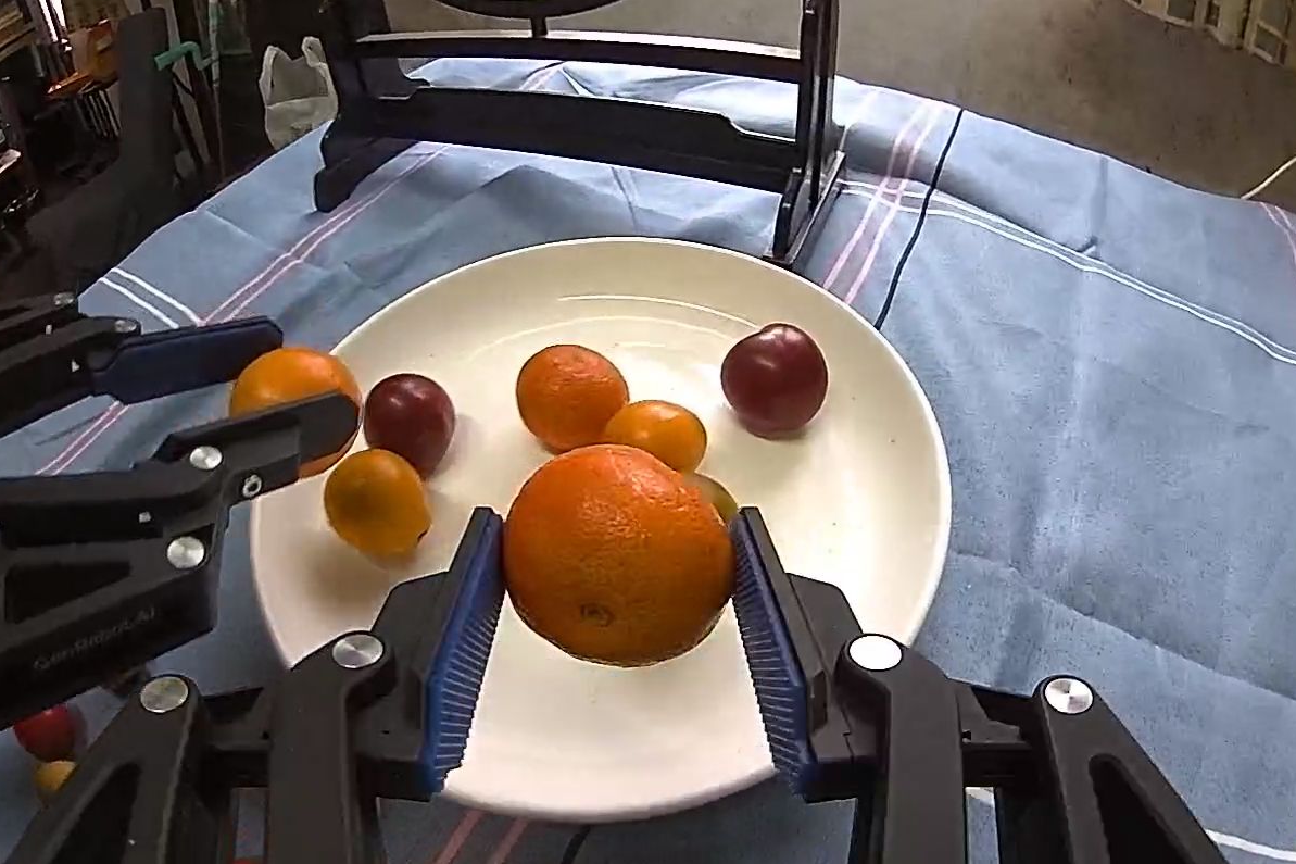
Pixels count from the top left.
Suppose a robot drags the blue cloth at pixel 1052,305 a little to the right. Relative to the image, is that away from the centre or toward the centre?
away from the centre

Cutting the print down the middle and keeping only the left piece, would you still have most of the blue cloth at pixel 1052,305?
no

